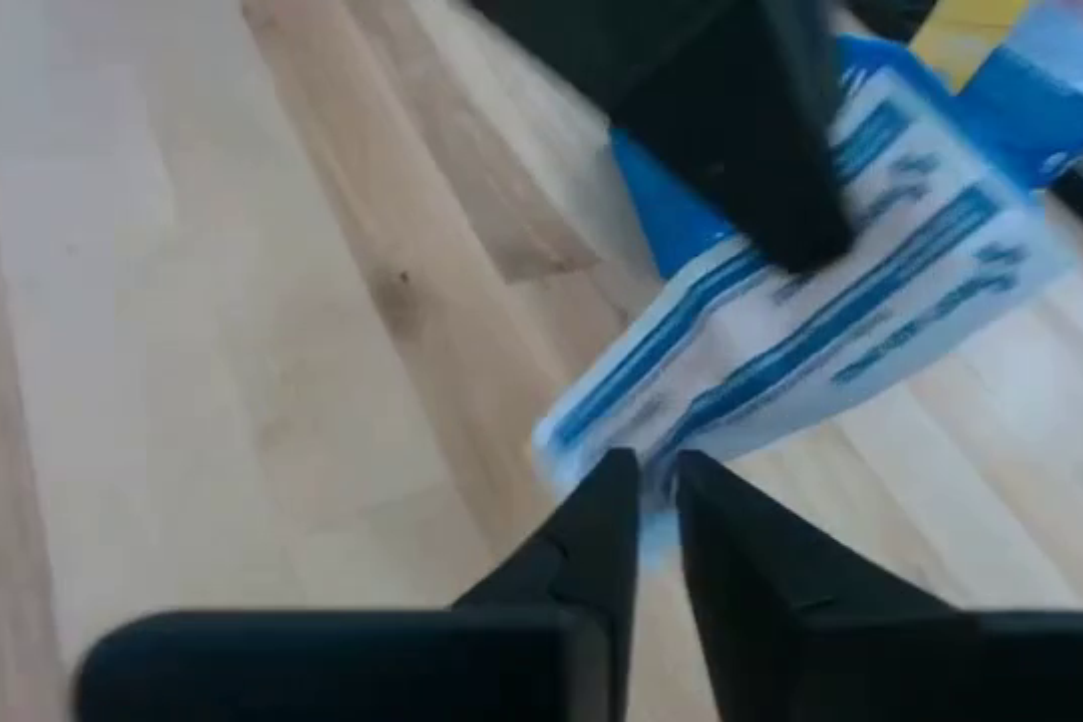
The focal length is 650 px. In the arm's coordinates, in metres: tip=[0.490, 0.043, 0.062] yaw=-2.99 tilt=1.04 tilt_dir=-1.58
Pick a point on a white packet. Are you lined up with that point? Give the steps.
White packet: at (759, 349)
Where the gripper would land if it went straight down: (569, 605)
Offset right in the image ≈ 0.008 m
Offset up in the image ≈ 0.011 m
Image right, in the arm's axes = (cos(yaw), sin(yaw)) = (cos(-2.99), sin(-2.99)) = (-0.989, -0.151)
Image up, in the arm's axes = (-sin(yaw), cos(yaw)) = (0.151, -0.989)
Move = offset right × image right + offset up × image up = 0.008 × (-0.989, -0.151) + 0.011 × (0.151, -0.989) = (-0.006, -0.012) m
New position = tip + move = (0.490, 0.043) + (-0.006, -0.012) = (0.484, 0.031) m
Distance to move = √((-0.006)² + (-0.012)²) = 0.013 m
Lined up (within 0.02 m)? 0.013 < 0.02, so yes
